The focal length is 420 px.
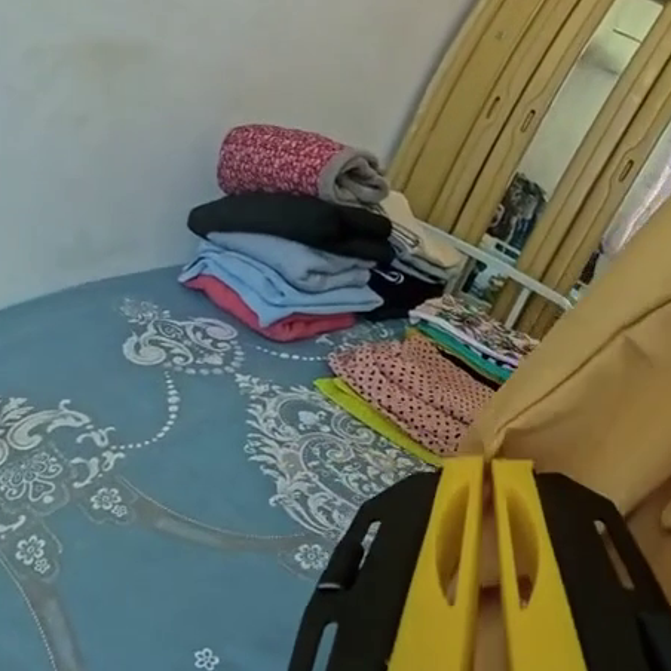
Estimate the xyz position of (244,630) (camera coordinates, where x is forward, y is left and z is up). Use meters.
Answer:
(0.343, 0.110, -0.267)

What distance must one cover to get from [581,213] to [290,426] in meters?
1.299

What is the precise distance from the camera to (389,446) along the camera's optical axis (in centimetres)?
67.4

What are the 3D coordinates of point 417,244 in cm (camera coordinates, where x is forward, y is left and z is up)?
(114.0, -20.8, 25.0)

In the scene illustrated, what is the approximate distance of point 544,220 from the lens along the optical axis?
1.430 metres

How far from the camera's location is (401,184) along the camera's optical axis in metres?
1.639

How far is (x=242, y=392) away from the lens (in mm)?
720

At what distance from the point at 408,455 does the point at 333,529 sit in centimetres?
21.7

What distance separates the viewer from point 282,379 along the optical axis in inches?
31.17

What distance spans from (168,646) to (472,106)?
68.91 inches

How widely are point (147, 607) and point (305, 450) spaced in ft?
1.068

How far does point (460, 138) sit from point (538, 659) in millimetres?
1712

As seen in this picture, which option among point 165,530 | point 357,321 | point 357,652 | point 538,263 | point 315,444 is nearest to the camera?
point 357,652

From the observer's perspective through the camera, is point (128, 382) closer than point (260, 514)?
No

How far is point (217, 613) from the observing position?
355 millimetres

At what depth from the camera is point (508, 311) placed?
4.761ft

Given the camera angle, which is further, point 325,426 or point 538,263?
point 538,263

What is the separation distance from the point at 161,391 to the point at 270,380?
196 millimetres

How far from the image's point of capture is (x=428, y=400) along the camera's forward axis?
0.757 meters

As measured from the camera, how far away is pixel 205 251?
1024mm

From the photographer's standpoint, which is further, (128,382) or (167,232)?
(167,232)

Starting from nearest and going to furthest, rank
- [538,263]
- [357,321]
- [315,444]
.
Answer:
[315,444] < [357,321] < [538,263]

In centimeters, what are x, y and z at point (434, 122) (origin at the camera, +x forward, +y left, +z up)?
(156.4, -31.1, 84.4)
